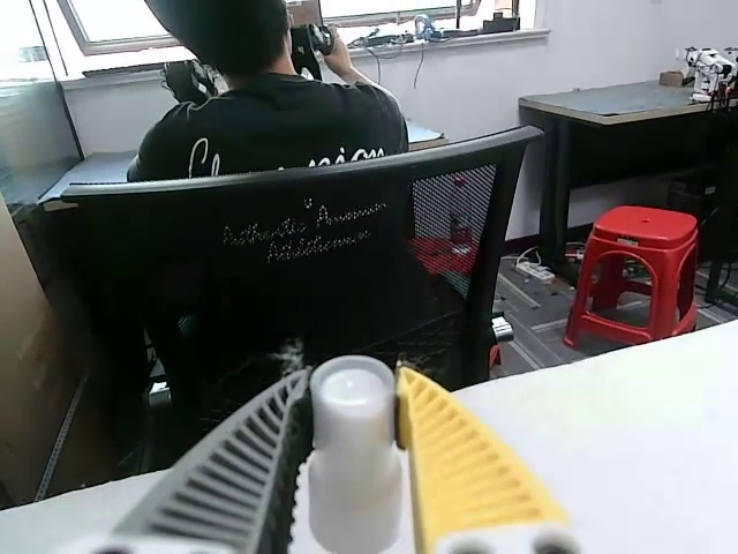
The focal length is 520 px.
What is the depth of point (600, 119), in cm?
178.3
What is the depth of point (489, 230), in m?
0.710
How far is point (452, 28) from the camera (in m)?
2.130
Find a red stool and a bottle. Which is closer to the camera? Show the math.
Red stool: pixel (660, 237), depth ≈ 156.3 cm
Bottle: pixel (459, 225), depth ≈ 68.9 cm
Compare the depths: 68.9 < 156.3
Closer to the camera: bottle
